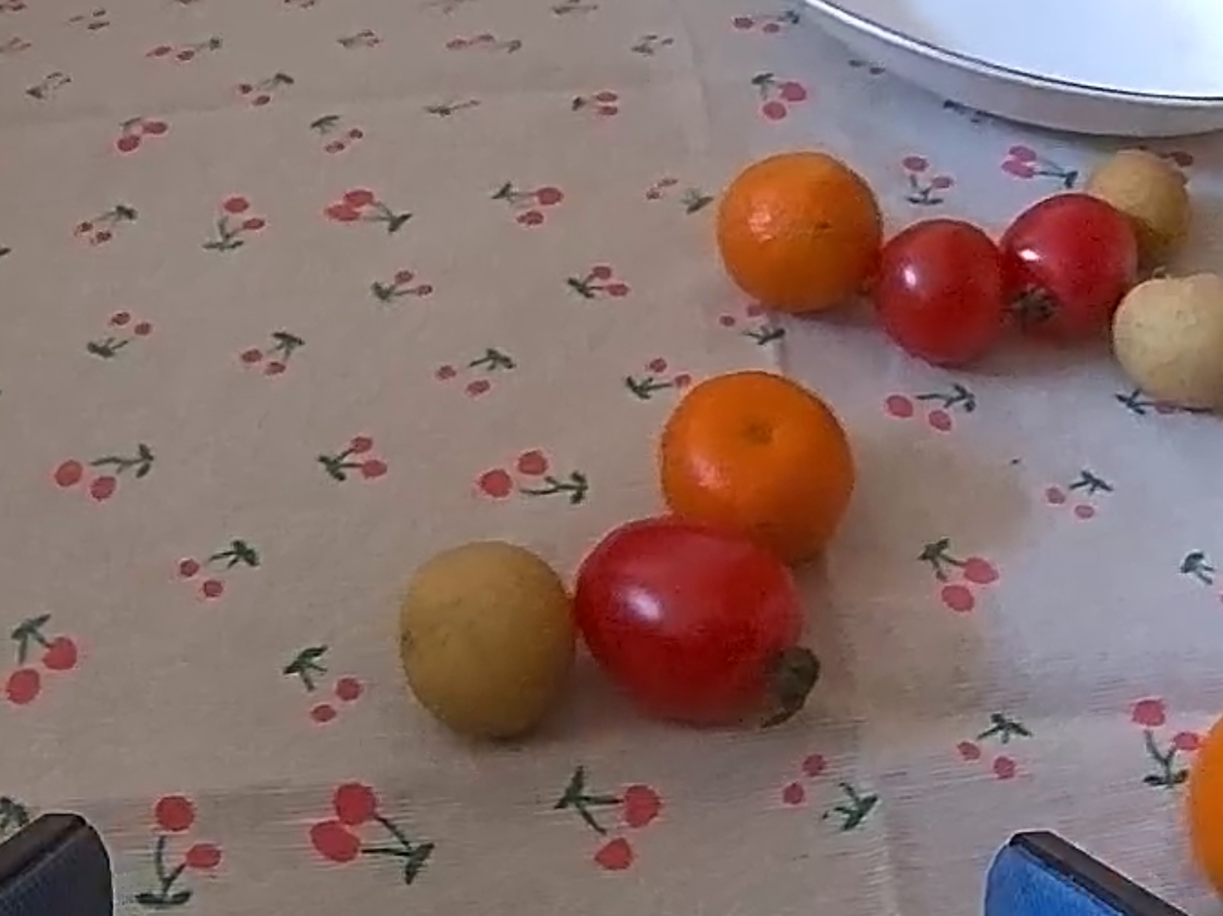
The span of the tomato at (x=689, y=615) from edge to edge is 3.8 centimetres.
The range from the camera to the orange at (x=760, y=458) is 22.8 centimetres.
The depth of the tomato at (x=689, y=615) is 20.6 centimetres.
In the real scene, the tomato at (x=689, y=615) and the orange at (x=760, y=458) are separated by 3.6 centimetres, point to point.
